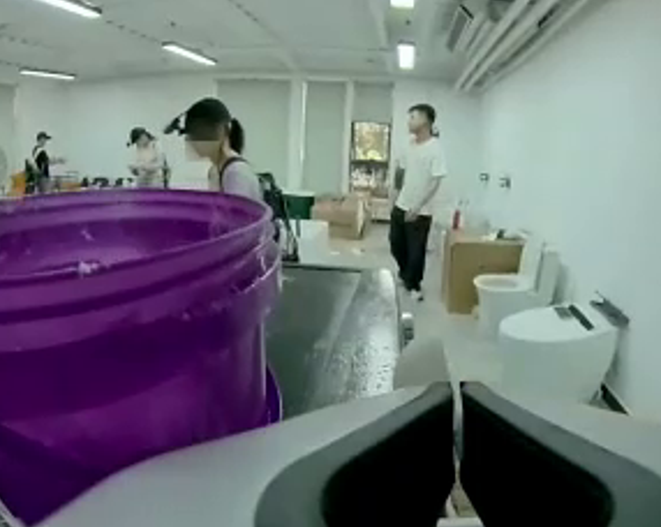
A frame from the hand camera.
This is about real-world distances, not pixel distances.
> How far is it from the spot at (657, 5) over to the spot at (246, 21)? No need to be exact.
14ft.
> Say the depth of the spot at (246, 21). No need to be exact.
12ft.
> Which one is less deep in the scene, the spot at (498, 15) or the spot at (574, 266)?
The spot at (574, 266).
